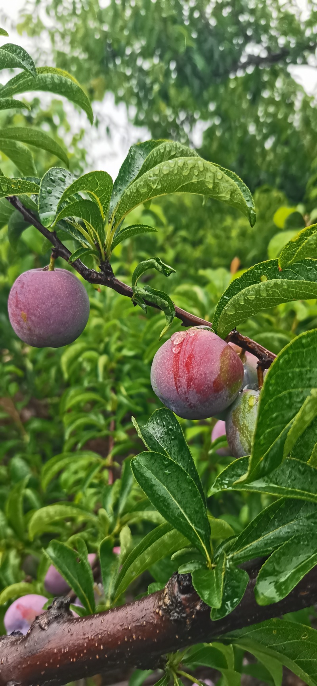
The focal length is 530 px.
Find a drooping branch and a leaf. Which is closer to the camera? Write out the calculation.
Drooping branch: at (126, 290), depth ~ 25.5 cm
Leaf: at (182, 182), depth ~ 23.1 cm
Depths: 23.1 < 25.5
Closer: leaf
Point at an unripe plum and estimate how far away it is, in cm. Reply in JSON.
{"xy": [196, 374], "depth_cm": 25.1}
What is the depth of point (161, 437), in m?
0.242
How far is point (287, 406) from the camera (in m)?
0.190
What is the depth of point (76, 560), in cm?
33.7
